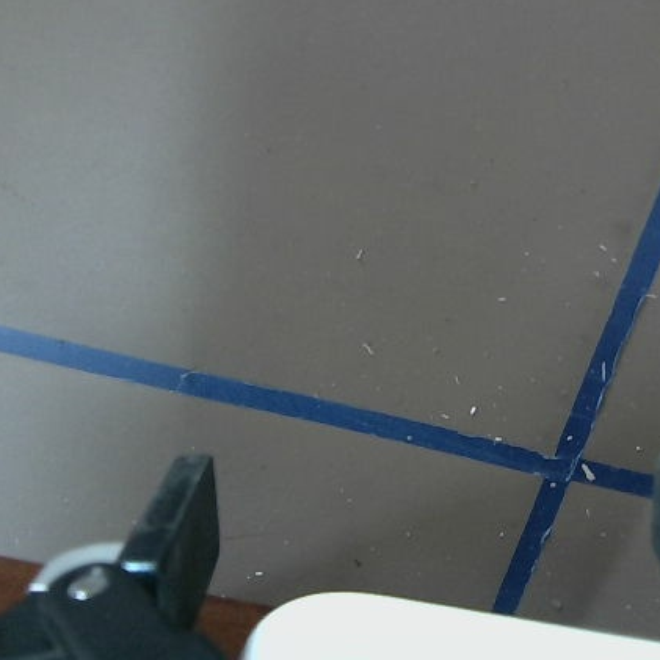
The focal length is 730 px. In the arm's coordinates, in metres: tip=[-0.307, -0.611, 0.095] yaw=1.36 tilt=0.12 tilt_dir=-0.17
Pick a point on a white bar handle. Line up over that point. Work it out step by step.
White bar handle: at (472, 632)
Going straight down, the gripper lands at: (420, 307)
Offset right in the picture ≈ 0.010 m
Offset up in the picture ≈ -0.055 m
Picture right, in the arm's axes = (cos(yaw), sin(yaw)) = (cos(1.36), sin(1.36)) = (0.209, 0.978)
Picture up, in the arm's axes = (-sin(yaw), cos(yaw)) = (-0.978, 0.209)
Move = offset right · picture right + offset up · picture up = 0.010 · (0.209, 0.978) + (-0.055) · (-0.978, 0.209) = (0.056, -0.002) m
New position = tip + move = (-0.307, -0.611) + (0.056, -0.002) = (-0.251, -0.613) m
Distance to move = √(0.056² + (-0.002)²) = 0.056 m
Already lined up (within 0.02 m)? 0.056 ≥ 0.02, so no
